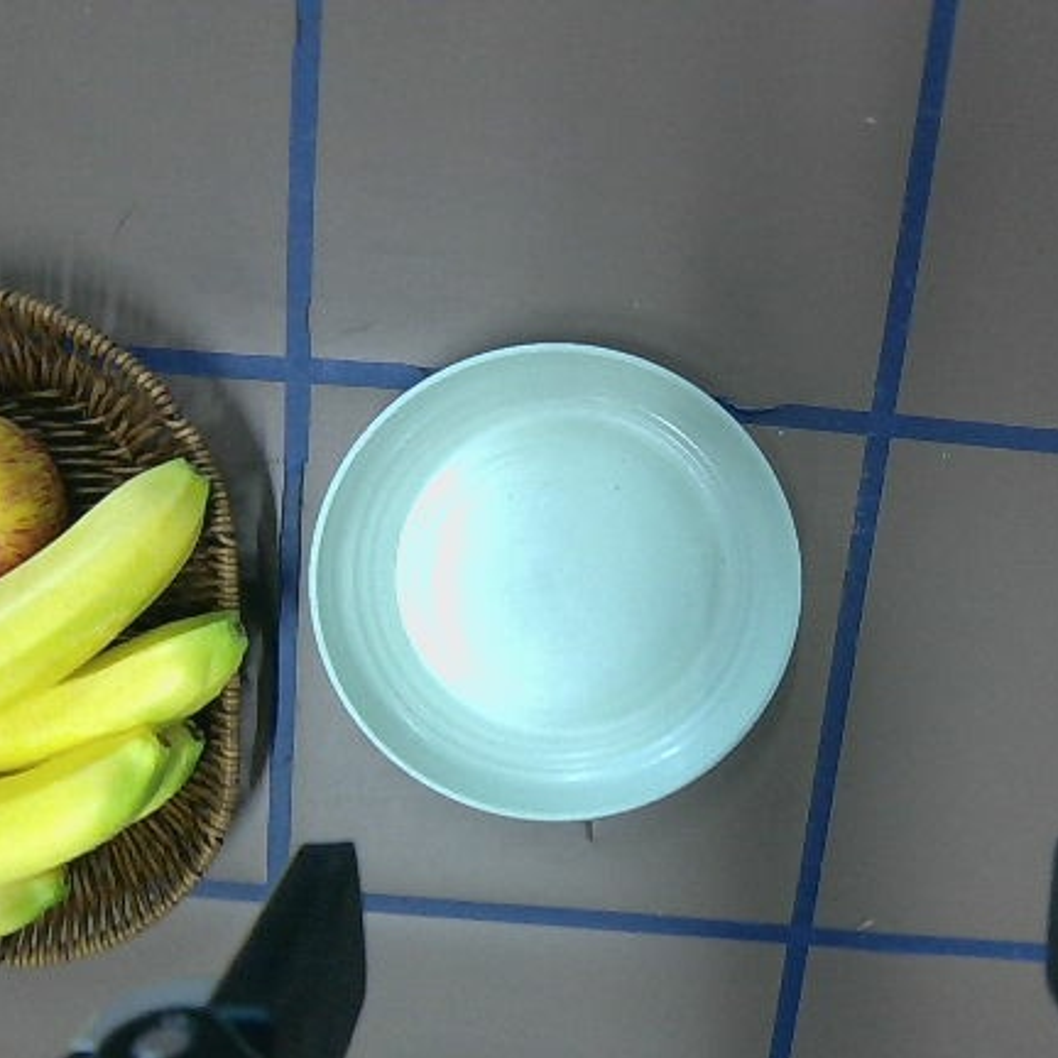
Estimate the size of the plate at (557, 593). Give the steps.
True span ~ 19.6 cm
Edge pixels: (309, 581), (799, 581)
Apparent span = 799 - 309 = 490 px
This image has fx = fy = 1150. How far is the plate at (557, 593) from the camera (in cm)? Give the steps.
Depth = focal length * true span / apparent span = 1150 * 19.6 / 490 = 46.0 cm
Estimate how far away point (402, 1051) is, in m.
0.536
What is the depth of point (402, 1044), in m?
0.535
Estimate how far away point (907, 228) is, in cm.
45.5
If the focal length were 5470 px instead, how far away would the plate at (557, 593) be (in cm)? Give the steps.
Depth = focal length * true span / apparent span = 5470 * 19.6 / 490 = 218.8 cm
